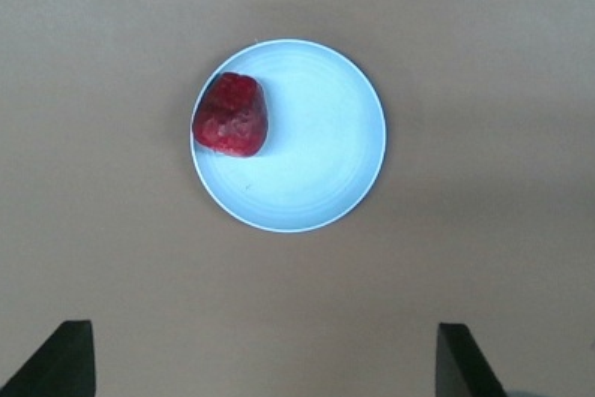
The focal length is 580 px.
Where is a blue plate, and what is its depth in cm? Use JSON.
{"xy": [315, 168], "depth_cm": 61.7}
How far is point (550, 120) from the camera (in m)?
0.626
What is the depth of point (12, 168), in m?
0.615
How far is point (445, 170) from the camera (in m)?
0.631
